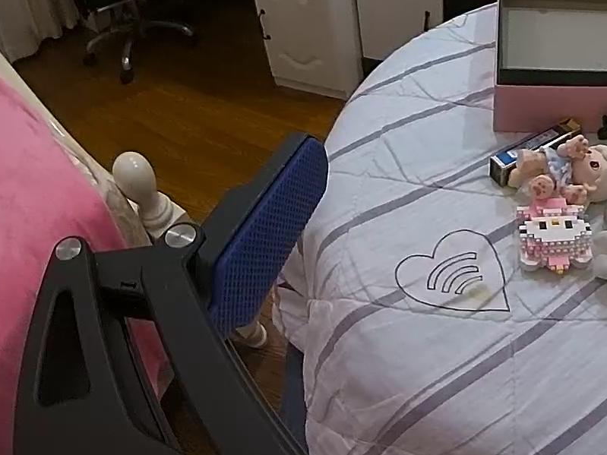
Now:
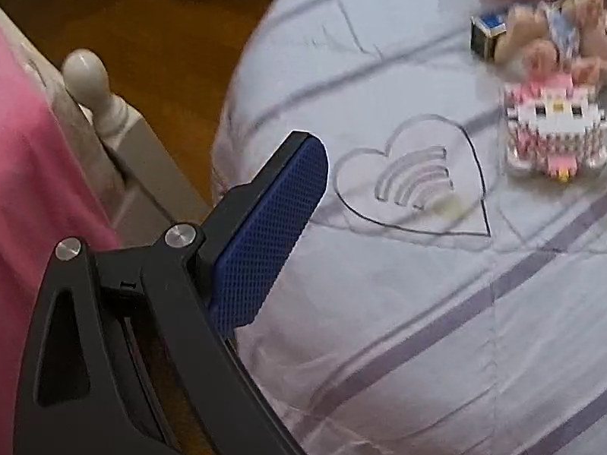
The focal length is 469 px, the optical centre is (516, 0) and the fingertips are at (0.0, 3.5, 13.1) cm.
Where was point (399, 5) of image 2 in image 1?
[432, 141]
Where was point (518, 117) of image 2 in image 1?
[527, 230]
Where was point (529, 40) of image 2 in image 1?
[533, 175]
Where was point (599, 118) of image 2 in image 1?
[585, 229]
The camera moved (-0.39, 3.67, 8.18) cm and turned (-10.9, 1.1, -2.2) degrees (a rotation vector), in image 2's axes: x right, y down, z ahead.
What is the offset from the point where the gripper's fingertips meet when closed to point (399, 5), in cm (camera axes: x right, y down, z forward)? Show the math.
Match in image 1: (432, 141)
Lens distortion: too large to triangulate
Depth ≈ 27.4 cm
Right of the camera = (x - centre x) · depth / focal length = (399 - 516) · 27.4 / 469 = -6.8 cm
Down from the camera = (y - centre y) · depth / focal length = (5 - 0) · 27.4 / 469 = 0.3 cm
Offset = (right, down, depth) - fingertips = (-6.8, 0.3, 27.4) - (0.0, 3.5, 13.1) = (-6.8, -3.2, 14.3) cm
Between the fingers? no
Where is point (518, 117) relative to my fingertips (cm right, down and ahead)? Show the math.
Match in image 1: (527, 230)
Lens distortion: too large to triangulate
Depth ≈ 19.2 cm
Right of the camera = (x - centre x) · depth / focal length = (518 - 516) · 19.2 / 469 = 0.1 cm
Down from the camera = (y - centre y) · depth / focal length = (117 - 0) · 19.2 / 469 = 4.8 cm
Offset = (right, down, depth) - fingertips = (0.1, 4.8, 19.2) - (0.0, 3.5, 13.1) = (0.1, 1.3, 6.1) cm
Between the fingers? no
